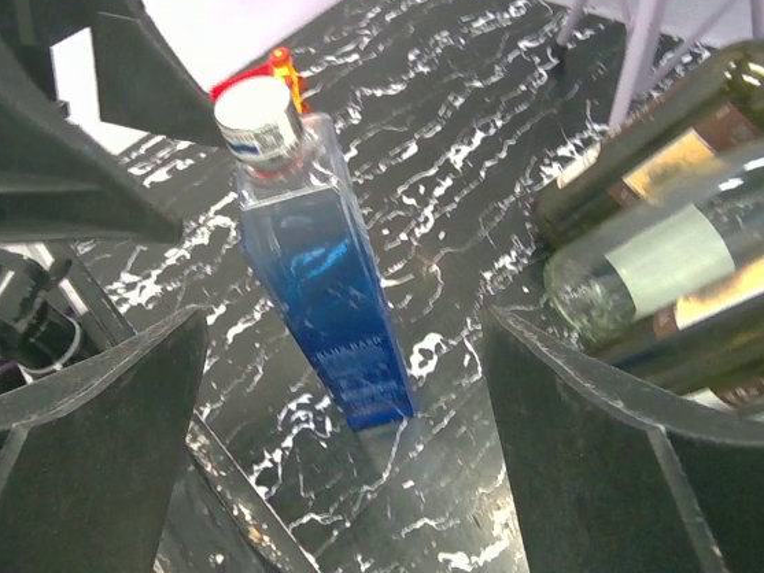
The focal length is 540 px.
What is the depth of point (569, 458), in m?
0.090
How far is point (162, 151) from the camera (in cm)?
73.9
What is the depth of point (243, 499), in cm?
43.8
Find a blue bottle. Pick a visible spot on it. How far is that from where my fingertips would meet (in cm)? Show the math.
Where the fingertips would meet: at (342, 321), depth: about 14.9 cm
Blue bottle: at (302, 229), depth: about 24.8 cm
Ahead = object depth - fingertip depth = 24.8 - 14.9 = 9.9 cm
Right of the fingertips: about -1.9 cm
Down from the fingertips: about -2.9 cm
Total distance = sqrt(ahead^2 + right^2 + down^2) = sqrt(9.9^2 + (-1.9)^2 + (-2.9)^2) = 10.5 cm
